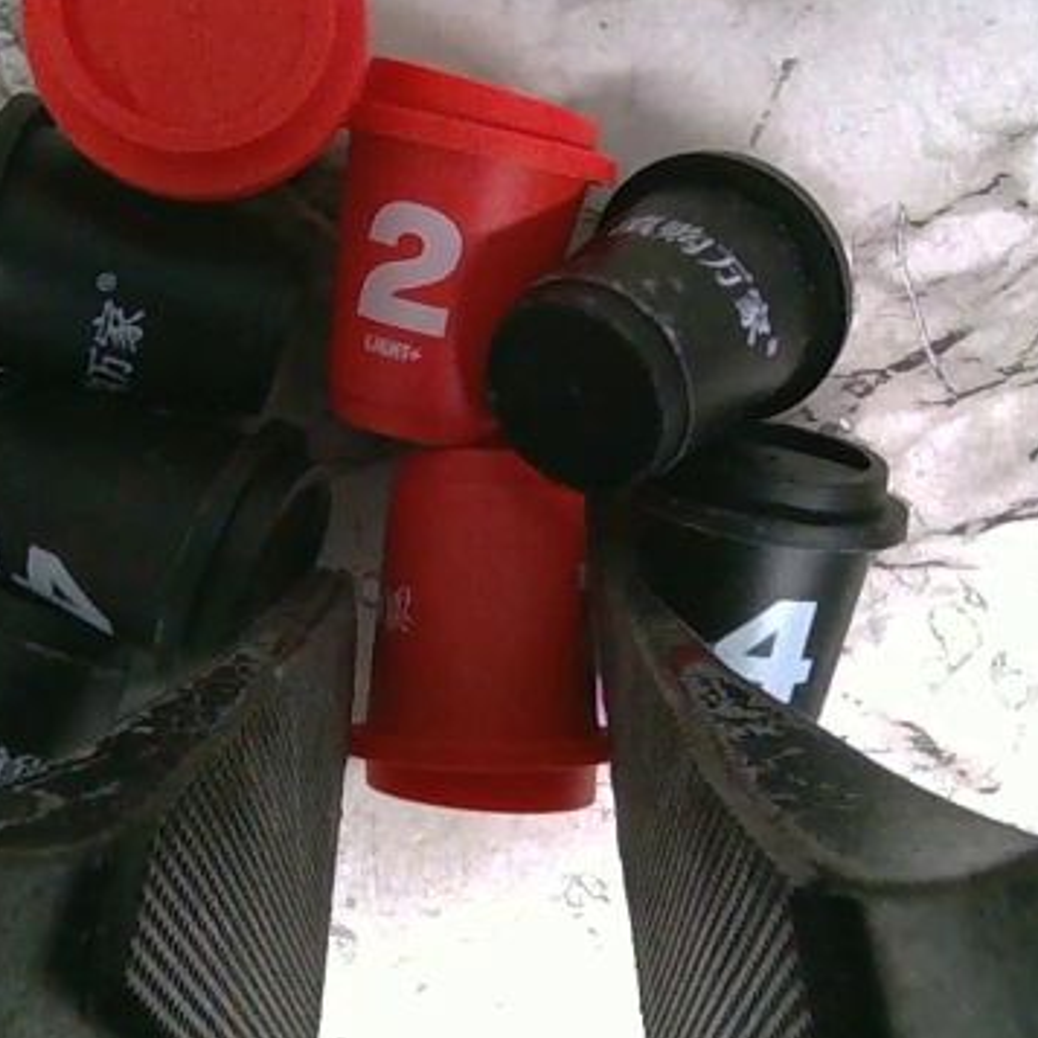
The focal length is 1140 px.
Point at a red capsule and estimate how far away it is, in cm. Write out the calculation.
Location: (487, 658)
Opposite edges: (381, 615), (591, 646)
Apparent size = √((591 − 381)² + (646 − 615)²) = 212 px
Actual size ≈ 2.6 cm
Depth = focal length × actual size / apparent size = 1140 × 2.6 / 212 = 14.0 cm
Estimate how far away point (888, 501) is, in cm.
14.2
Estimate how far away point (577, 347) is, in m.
0.122
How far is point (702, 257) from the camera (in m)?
0.127
